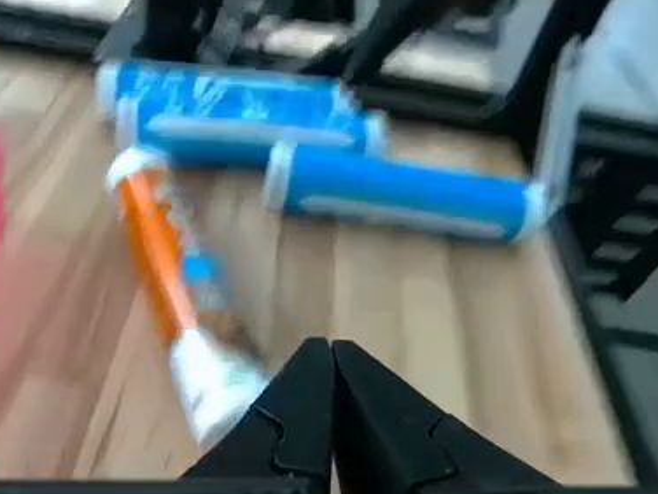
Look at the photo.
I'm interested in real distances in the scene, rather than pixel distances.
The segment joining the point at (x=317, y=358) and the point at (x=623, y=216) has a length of 64cm.
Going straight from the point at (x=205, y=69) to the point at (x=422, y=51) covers 27cm.
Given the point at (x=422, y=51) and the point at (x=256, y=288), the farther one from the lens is the point at (x=422, y=51).
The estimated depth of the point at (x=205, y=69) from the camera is 55cm.
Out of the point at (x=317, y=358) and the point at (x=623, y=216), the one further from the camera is the point at (x=623, y=216).
